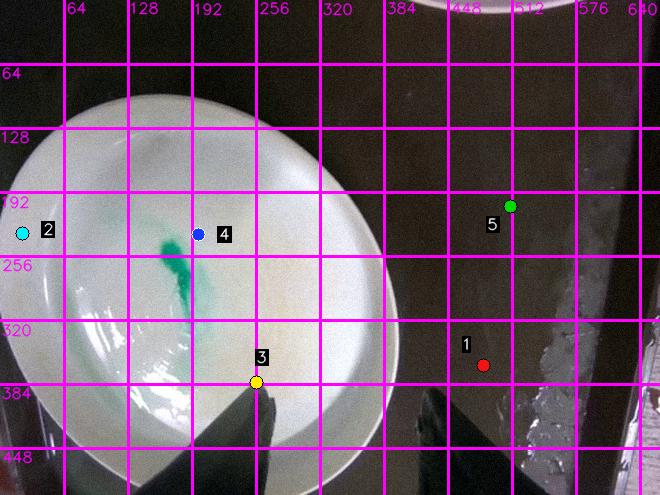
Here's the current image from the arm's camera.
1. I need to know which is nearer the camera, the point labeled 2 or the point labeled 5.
The point labeled 5.
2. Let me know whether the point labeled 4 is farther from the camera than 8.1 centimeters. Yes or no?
Yes.
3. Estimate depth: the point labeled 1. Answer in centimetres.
19.0 centimeters.
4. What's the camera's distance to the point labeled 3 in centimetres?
21.0 centimeters.
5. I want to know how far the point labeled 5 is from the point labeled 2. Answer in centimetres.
21.4 centimeters.
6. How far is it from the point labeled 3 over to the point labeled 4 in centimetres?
7.4 centimeters.
